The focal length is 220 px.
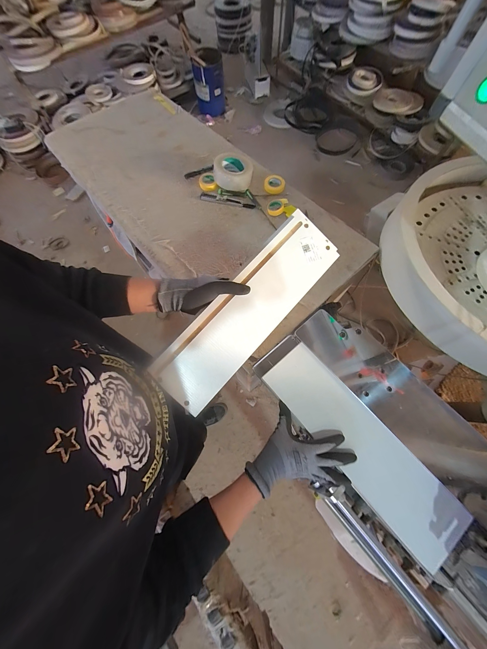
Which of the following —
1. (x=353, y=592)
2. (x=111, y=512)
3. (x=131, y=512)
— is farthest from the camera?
(x=353, y=592)

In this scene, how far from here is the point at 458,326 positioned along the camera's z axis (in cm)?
47.7

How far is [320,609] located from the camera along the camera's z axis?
1104 millimetres

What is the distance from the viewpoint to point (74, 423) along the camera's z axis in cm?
20.7

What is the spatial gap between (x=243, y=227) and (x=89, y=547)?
71.9 cm

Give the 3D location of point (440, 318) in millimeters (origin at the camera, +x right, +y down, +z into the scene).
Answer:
(442, -14, 500)

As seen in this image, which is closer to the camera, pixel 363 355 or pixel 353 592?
pixel 363 355

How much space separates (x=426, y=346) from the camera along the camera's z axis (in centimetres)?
139.5

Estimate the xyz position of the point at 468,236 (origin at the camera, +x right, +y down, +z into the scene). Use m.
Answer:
(0.644, -0.252, 0.640)

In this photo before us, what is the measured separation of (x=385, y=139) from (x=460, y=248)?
2.068m

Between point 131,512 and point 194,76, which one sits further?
point 194,76

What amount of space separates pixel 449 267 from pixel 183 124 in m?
1.067

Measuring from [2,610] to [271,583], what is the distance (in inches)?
62.01

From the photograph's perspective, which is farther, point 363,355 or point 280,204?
point 363,355

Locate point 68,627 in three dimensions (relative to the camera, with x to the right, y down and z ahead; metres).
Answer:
(-0.122, 0.211, 0.155)

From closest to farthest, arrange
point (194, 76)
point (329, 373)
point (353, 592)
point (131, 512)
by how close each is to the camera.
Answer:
point (131, 512) → point (329, 373) → point (353, 592) → point (194, 76)

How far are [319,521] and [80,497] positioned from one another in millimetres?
1440

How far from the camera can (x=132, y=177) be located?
76.6 centimetres

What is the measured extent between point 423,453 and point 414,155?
2364 mm

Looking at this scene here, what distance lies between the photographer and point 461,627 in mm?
570

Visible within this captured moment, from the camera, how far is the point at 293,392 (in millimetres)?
505

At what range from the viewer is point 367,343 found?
2.695 feet

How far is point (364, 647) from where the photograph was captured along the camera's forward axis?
1.045 m
